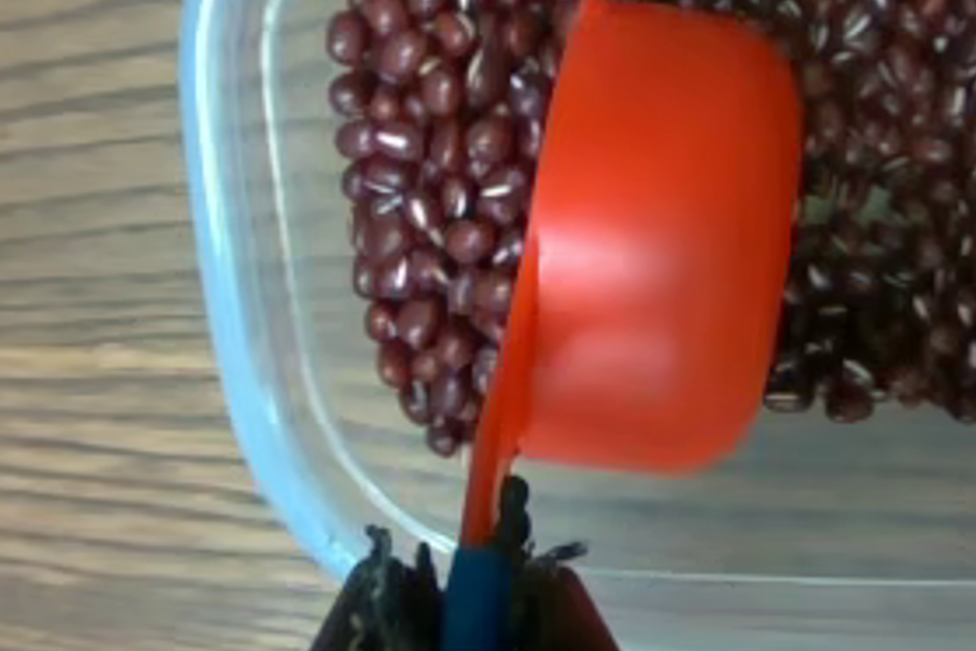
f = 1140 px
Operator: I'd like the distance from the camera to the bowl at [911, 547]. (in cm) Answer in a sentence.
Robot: The bowl at [911, 547] lies at roughly 20.7 centimeters from the camera.
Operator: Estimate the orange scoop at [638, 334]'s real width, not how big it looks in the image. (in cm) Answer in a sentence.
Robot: From the image, the width of the orange scoop at [638, 334] is estimated at 3.2 centimeters.
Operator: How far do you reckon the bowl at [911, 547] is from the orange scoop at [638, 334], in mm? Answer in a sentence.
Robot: A straight line from the bowl at [911, 547] to the orange scoop at [638, 334] would be 110 millimeters long.
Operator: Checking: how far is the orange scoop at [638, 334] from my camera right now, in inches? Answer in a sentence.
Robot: The orange scoop at [638, 334] appears at a camera distance of 5.1 inches.
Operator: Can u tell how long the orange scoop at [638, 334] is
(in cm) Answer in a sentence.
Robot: Tip to tip, the orange scoop at [638, 334] measures about 5.8 centimeters.
